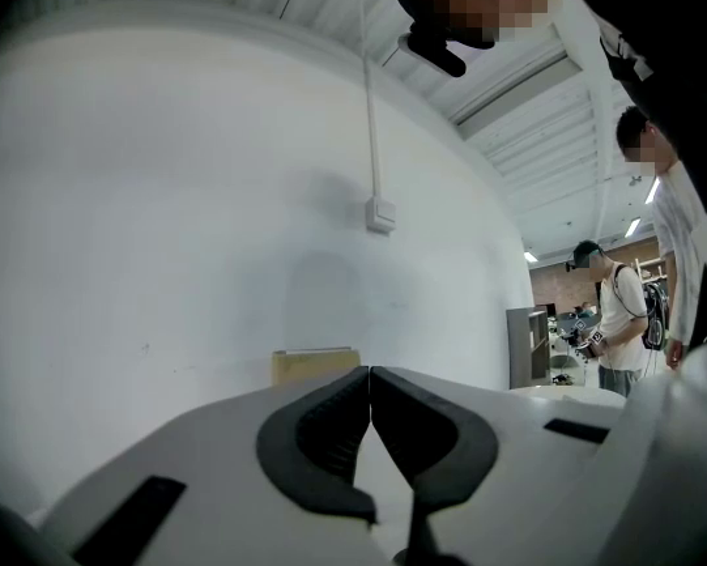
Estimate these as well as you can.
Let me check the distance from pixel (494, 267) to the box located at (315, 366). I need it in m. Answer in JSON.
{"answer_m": 1.158}
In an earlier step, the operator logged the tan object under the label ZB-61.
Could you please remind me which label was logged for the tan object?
It was ZB-61.
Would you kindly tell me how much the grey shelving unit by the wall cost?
I can't tell its price from the photo.
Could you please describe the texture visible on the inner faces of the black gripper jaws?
The inner faces of the black jaws have a ribbed texture made of fine ridges.
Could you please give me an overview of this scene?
A black two-jaw gripper points towards a plain white wall, with a tan, box-like object just beyond its tips. On the right, people are standing in a bright indoor workspace, and one in a light shirt is wearing a headset and holding a device. A grey shelving unit stands near the wall under a ribbed white ceiling.
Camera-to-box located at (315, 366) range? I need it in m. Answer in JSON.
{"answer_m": 0.337}
